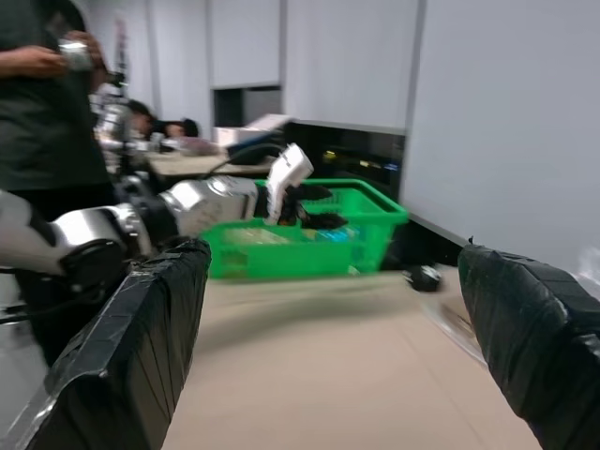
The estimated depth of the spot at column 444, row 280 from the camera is 25.4 inches.
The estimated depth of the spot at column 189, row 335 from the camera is 3.4 inches.
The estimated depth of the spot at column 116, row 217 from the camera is 15.3 inches.
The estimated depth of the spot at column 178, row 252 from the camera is 3.5 inches.
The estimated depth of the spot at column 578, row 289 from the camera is 2.7 inches.
